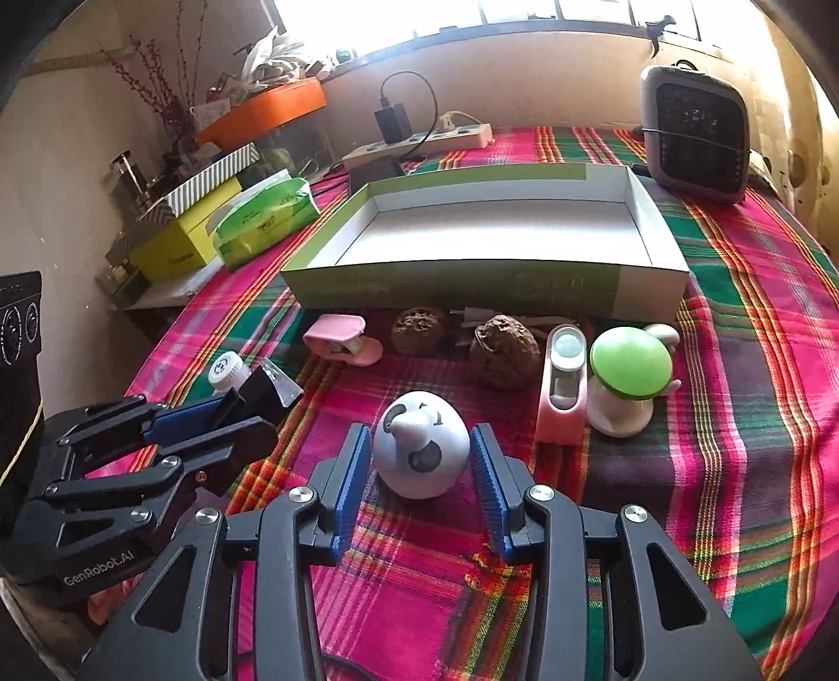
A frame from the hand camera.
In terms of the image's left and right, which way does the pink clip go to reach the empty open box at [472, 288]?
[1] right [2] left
[1]
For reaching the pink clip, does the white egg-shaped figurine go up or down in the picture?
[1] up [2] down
[1]
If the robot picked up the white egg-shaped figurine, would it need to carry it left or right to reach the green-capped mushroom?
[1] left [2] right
[2]
